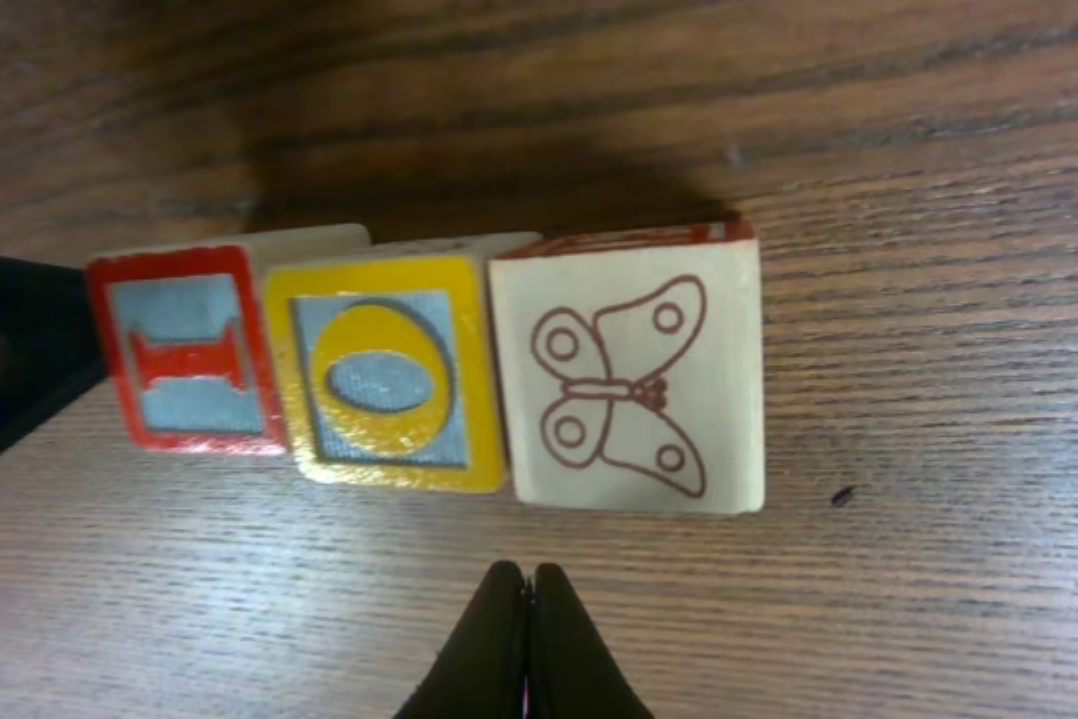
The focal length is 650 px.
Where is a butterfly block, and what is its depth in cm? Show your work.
Position in the image: (627, 306)
Opposite edges: (503, 388), (761, 363)
Apparent size = sqrt((761 - 503)^2 + (388 - 363)^2) = 259 px
Physical size ≈ 2.9 cm
Depth = focal length * physical size / apparent size = 650 * 2.9 / 259 = 7.3 cm
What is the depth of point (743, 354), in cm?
6.9
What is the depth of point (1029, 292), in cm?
8.4
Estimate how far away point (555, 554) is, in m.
0.117
